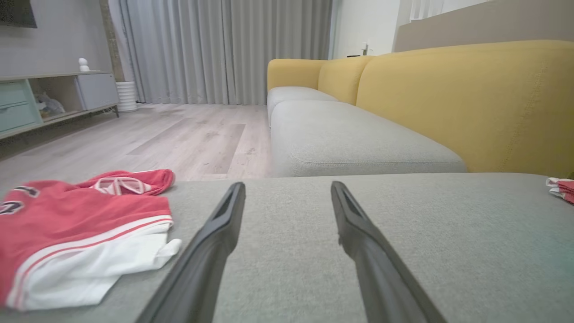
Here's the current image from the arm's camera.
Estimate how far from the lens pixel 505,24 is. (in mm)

858mm

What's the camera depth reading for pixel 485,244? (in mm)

247mm

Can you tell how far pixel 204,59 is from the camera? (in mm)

3185mm

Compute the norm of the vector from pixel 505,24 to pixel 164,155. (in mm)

1911mm

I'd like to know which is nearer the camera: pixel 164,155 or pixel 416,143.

Pixel 416,143

